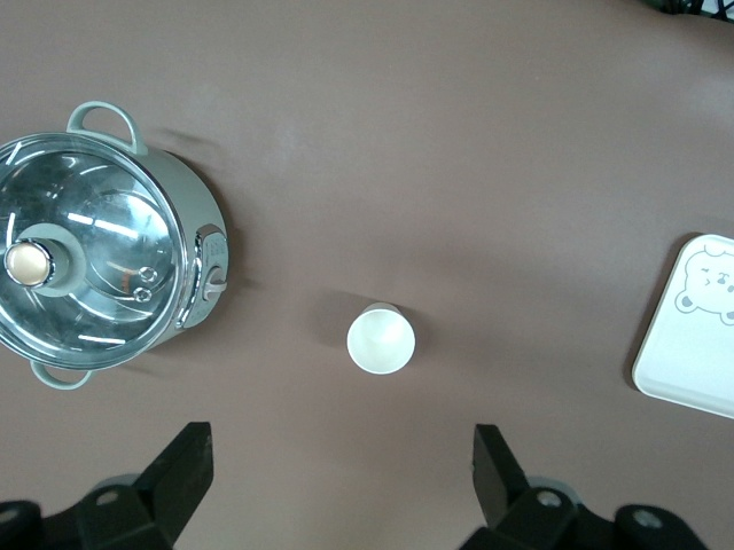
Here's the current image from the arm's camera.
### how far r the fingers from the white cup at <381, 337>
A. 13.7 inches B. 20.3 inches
A.

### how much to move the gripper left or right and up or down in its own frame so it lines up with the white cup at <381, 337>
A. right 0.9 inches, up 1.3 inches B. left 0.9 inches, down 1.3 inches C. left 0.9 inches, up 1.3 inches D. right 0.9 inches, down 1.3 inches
D.

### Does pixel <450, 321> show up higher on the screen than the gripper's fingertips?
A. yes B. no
A.

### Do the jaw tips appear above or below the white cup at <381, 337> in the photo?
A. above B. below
B.

